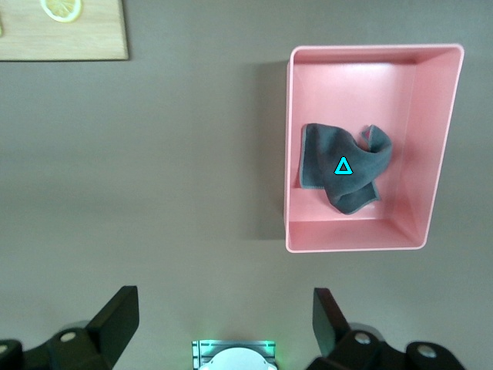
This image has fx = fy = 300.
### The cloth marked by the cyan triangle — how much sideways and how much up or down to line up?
7.0 in right, 2.1 in up

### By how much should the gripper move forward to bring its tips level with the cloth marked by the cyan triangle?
About 14.2 in

